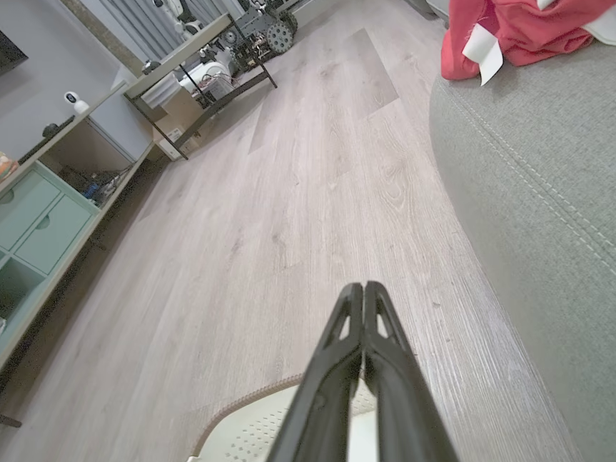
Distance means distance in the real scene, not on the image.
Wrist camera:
range the spot at (191, 368) to the spot at (158, 265): 67 cm
estimated 3D distance, the spot at (350, 42) to the spot at (58, 324): 210 cm
the spot at (303, 186) observed depth: 123 cm
range to the spot at (158, 265): 149 cm
depth reading for the spot at (302, 88): 204 cm
the spot at (58, 324)/the spot at (350, 42) farther from lens: the spot at (350, 42)
estimated depth of the spot at (191, 368): 92 cm
